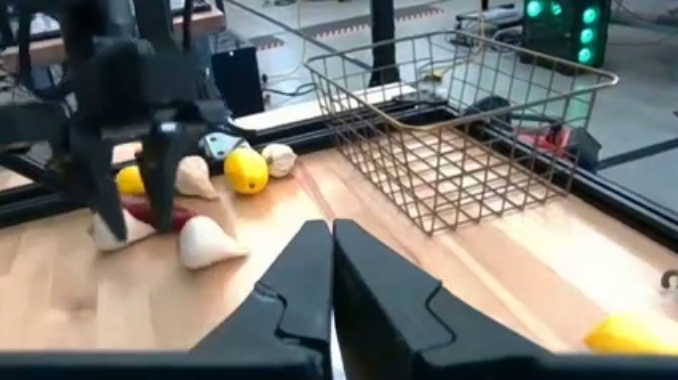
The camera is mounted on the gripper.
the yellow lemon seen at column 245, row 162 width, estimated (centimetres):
5.2
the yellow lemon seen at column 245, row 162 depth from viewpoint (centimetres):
61.2
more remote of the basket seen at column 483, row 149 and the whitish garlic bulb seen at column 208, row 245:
basket
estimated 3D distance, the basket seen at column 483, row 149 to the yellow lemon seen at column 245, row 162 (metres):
0.298
